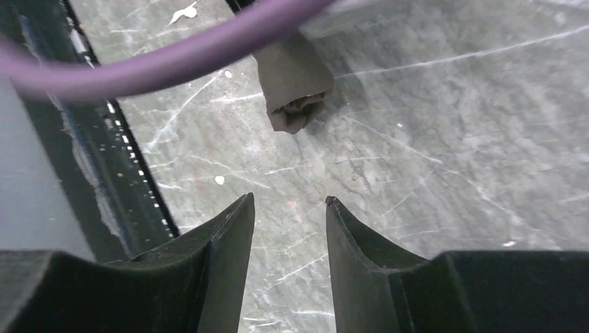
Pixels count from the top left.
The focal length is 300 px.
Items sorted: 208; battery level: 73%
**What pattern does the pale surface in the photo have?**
A marble-like veined pattern

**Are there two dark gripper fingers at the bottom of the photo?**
Yes, there are two.

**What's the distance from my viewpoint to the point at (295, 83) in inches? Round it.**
~9 inches

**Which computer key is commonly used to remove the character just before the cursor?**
The Backspace key

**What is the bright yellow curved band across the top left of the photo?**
The curved band is purple, not yellow.

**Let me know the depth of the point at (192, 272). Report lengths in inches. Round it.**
~3 inches

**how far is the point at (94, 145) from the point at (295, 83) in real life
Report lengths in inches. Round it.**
~11 inches

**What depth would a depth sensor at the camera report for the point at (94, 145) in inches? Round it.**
~14 inches

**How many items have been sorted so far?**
So far, 208 items have been sorted.

